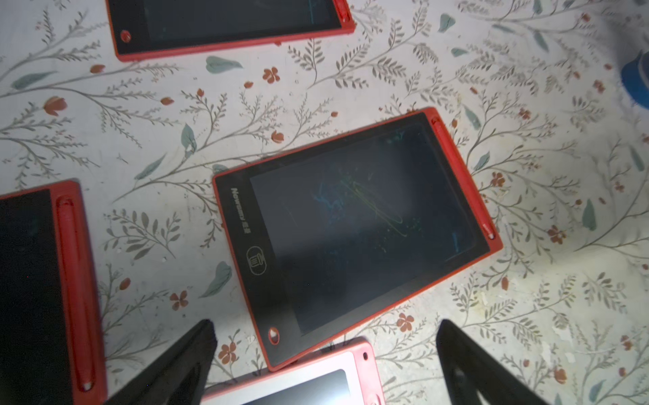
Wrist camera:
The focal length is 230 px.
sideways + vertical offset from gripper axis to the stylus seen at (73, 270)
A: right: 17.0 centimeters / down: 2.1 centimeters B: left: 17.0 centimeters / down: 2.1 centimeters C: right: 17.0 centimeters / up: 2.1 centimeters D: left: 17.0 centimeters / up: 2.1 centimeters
B: left: 17.0 centimeters / down: 2.1 centimeters
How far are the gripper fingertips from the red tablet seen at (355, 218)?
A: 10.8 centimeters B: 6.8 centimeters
A: 10.8 centimeters
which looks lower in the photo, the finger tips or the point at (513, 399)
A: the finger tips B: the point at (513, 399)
B: the point at (513, 399)
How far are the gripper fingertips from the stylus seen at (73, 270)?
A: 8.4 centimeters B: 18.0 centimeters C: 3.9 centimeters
B: 18.0 centimeters
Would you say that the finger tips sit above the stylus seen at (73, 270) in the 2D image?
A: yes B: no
B: no
